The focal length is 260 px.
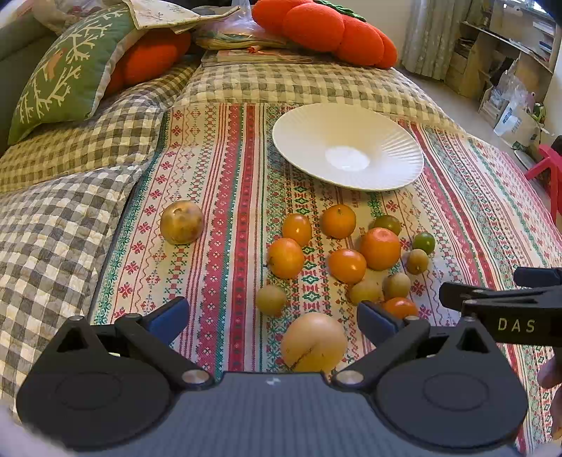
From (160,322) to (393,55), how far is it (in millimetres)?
696

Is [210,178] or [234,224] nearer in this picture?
[234,224]

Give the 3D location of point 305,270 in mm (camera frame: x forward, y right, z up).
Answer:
(263, 33, -31)

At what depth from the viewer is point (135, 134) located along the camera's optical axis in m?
0.343

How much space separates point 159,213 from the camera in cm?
31.2

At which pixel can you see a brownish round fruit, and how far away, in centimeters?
(181, 221), 25.9 centimeters

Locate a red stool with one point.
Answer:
(554, 183)

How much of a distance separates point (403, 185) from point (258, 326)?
0.221m

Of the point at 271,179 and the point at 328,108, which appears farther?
the point at 328,108

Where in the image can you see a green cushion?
(66,70)

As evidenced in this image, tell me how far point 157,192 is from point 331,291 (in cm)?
26.1

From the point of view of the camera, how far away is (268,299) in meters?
0.224

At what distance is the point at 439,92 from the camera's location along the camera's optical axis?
4.996 feet

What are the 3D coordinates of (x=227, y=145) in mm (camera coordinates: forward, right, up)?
(392, -73, 151)

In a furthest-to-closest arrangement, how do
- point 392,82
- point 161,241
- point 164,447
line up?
point 392,82, point 161,241, point 164,447

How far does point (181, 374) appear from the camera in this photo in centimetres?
6.1

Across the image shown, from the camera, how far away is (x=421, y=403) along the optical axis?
4.4cm

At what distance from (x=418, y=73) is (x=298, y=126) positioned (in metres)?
2.163

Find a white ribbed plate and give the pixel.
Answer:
[386, 123]

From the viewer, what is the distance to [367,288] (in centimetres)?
22.6

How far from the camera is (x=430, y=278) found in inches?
9.84

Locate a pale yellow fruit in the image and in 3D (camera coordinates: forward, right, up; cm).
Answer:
(314,341), at (18.4, 3.1, -7.5)
